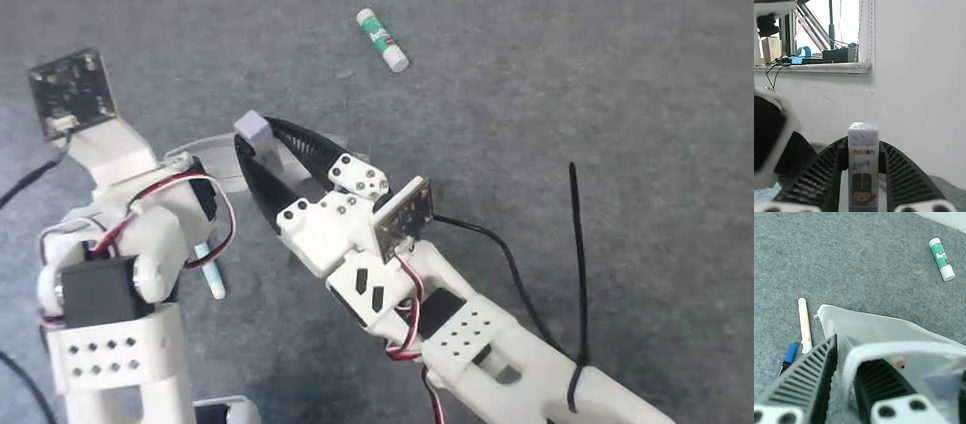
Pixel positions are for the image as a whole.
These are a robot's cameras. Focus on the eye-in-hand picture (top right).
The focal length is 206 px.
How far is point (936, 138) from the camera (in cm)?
46.7
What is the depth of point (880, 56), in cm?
58.5
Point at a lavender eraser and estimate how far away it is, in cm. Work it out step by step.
Location: (863, 176)
Endpoints: (848, 167), (878, 167)
Span in pixels = 878 - 848 = 30 px
Physical span ~ 1.7 cm
Distance from the camera = focal length * physical span / span in pixels = 206 * 1.7 / 30 = 11.7 cm
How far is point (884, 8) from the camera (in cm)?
55.7
